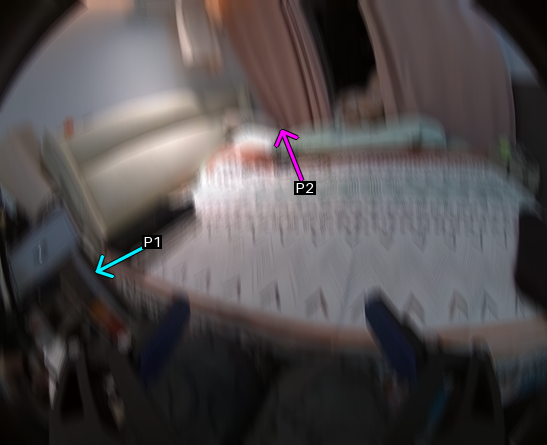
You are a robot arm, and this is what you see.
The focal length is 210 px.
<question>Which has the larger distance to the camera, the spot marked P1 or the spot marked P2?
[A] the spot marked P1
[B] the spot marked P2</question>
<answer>[B] the spot marked P2</answer>
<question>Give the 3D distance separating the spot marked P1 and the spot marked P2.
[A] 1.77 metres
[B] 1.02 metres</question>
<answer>[A] 1.77 metres</answer>
